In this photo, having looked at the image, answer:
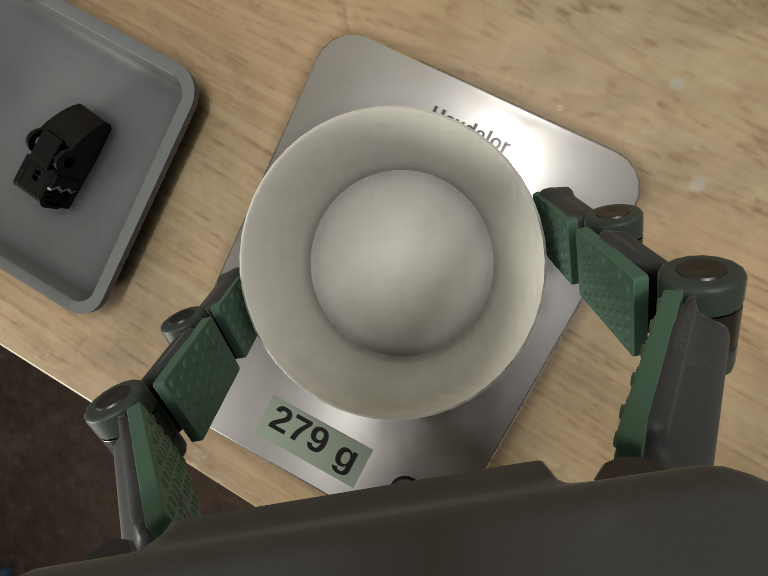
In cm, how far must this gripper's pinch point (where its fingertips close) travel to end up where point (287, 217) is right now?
5.2

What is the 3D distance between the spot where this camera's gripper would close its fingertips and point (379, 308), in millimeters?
46

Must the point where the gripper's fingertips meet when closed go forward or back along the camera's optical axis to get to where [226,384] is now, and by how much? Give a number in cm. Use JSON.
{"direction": "back", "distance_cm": 2.5}

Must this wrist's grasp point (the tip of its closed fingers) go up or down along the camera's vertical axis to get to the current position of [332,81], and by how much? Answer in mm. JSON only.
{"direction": "up", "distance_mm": 93}

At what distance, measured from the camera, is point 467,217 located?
20.3 cm

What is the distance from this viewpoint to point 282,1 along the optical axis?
22.6 cm

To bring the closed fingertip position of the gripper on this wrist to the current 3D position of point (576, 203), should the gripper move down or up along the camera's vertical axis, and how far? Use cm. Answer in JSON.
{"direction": "up", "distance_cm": 2.0}

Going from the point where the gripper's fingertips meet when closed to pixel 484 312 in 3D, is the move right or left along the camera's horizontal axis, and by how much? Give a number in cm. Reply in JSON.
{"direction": "right", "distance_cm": 4.4}

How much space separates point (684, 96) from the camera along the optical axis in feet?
0.671

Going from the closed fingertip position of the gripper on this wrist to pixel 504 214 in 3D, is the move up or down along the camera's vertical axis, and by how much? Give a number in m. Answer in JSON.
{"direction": "up", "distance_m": 0.021}

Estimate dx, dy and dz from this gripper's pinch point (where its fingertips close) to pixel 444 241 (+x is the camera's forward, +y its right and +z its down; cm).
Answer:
(3.5, 2.6, -1.3)

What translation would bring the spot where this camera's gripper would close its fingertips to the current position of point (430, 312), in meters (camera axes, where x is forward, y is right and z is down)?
(0.038, 0.020, 0.021)

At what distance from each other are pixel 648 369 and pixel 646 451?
0.015 meters

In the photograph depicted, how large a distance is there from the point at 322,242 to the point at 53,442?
153.4cm

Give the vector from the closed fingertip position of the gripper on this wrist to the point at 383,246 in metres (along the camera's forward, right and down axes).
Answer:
(0.039, -0.003, -0.011)

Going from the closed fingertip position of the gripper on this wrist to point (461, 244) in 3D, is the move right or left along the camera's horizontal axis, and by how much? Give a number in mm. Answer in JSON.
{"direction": "right", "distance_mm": 34}

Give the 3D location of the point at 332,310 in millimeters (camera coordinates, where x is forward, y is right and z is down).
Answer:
(215, -26, 11)

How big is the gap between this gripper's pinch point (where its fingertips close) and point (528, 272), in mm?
53

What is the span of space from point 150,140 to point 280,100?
0.257 ft

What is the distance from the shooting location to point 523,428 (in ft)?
0.742
